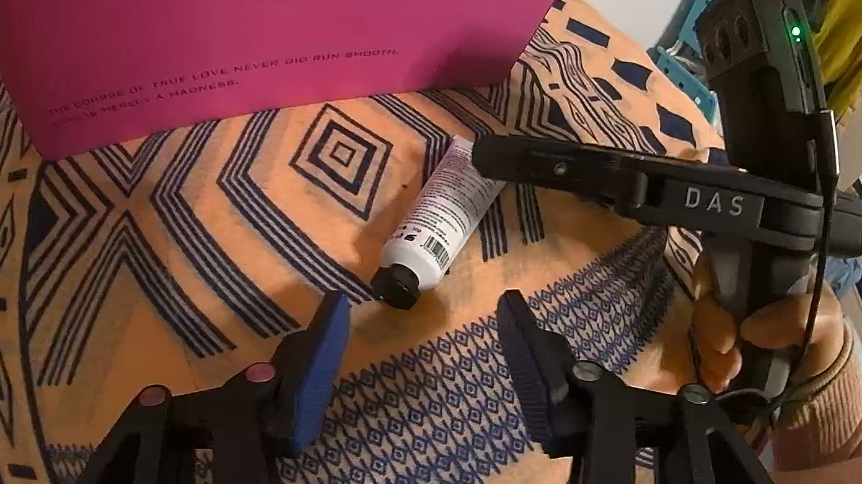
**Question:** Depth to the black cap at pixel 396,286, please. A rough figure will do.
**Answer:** I'd say 13 cm.

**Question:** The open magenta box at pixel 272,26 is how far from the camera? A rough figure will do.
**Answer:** It's about 14 cm away.

